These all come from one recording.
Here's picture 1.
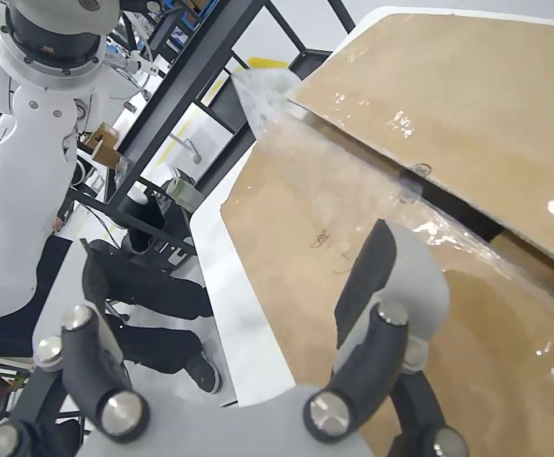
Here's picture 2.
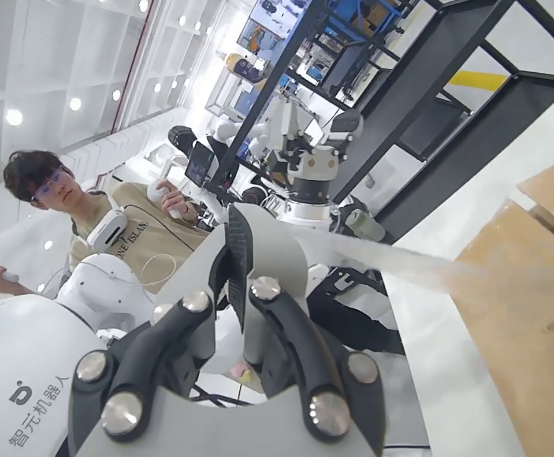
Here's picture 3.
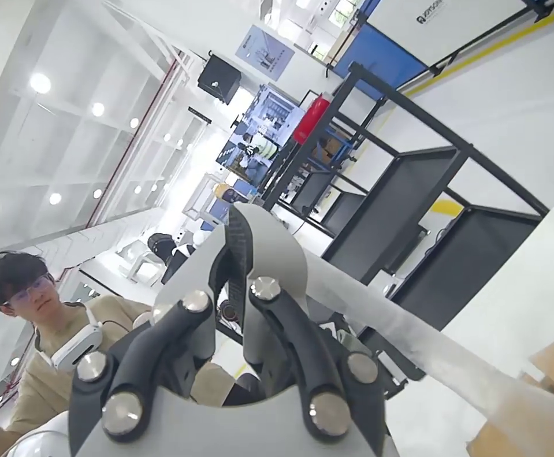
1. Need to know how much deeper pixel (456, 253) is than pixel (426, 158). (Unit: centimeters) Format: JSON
{"estimate_cm": 21.6}
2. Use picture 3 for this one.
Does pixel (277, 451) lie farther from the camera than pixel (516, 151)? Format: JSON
{"estimate": false}
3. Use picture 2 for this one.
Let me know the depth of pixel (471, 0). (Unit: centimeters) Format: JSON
{"estimate_cm": 66.3}
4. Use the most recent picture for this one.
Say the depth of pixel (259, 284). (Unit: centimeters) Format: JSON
{"estimate_cm": 8.5}
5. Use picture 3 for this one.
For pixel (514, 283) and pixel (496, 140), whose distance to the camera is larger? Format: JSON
{"estimate": "pixel (496, 140)"}
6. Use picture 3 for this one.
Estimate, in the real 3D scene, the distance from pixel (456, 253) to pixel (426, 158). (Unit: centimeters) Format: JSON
{"estimate_cm": 41.8}
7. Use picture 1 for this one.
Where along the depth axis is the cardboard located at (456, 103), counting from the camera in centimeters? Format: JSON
{"estimate_cm": 15.5}
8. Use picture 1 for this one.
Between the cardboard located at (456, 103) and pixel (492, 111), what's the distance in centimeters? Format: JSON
{"estimate_cm": 1.9}
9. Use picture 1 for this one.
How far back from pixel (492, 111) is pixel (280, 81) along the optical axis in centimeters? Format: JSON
{"estimate_cm": 11.3}
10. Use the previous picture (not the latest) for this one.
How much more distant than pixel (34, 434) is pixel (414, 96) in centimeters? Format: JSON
{"estimate_cm": 46.4}
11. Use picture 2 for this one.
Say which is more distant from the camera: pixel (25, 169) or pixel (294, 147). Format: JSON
{"estimate": "pixel (25, 169)"}
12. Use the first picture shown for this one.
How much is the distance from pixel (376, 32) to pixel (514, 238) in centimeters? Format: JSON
{"estimate_cm": 21.9}
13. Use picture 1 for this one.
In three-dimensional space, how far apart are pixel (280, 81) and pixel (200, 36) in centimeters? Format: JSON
{"estimate_cm": 73.9}
